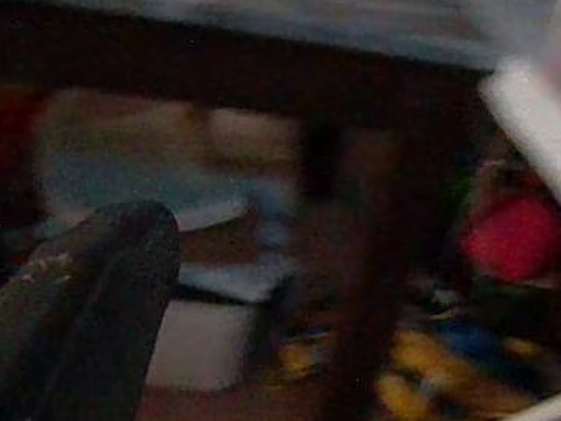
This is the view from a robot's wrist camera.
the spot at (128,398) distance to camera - 84 millimeters
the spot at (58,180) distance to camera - 982 millimeters
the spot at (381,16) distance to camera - 533 millimeters
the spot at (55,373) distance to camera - 66 millimeters
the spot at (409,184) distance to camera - 587 millimeters
